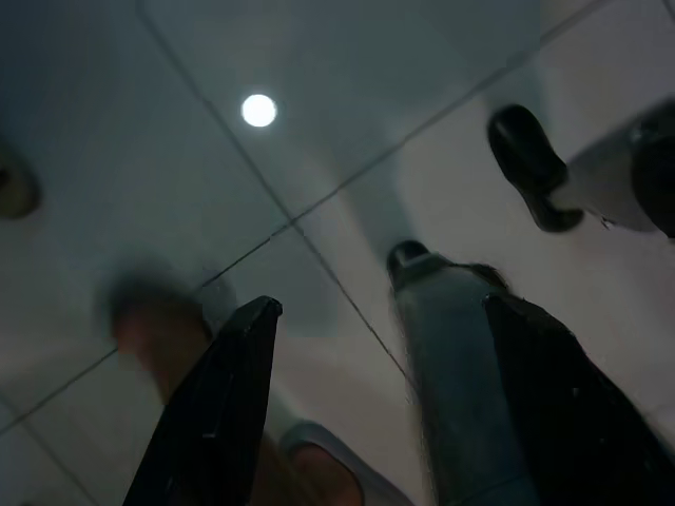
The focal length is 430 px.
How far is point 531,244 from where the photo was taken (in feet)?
2.01

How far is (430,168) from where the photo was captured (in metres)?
0.59

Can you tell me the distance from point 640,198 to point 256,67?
1.500ft

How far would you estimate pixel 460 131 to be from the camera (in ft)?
1.91

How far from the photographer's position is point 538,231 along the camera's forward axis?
0.61 metres

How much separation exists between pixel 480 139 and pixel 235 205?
346 mm

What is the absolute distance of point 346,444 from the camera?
2.191 ft

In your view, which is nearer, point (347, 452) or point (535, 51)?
point (535, 51)

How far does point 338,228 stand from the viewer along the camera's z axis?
0.60m

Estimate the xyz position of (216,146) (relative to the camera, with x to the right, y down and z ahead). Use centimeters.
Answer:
(-16.9, -14.2, 57.9)

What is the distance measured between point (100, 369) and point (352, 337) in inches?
14.83

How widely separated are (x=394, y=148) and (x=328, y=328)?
27.3cm

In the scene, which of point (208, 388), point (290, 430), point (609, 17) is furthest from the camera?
point (290, 430)

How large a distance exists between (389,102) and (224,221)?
27.7 centimetres

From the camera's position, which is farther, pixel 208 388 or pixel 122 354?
pixel 122 354

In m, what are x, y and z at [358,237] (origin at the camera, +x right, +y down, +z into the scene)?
(0.022, -0.019, 0.607)

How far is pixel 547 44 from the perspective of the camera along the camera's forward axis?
0.56 metres

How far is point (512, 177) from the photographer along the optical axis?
58.4 centimetres

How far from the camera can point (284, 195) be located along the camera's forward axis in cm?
59.3

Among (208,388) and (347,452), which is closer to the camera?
(208,388)

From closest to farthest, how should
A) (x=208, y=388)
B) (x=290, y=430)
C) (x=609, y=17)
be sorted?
(x=208, y=388)
(x=609, y=17)
(x=290, y=430)

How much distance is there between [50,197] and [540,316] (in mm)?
682

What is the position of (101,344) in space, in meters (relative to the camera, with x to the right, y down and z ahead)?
(-0.353, 0.136, 0.626)
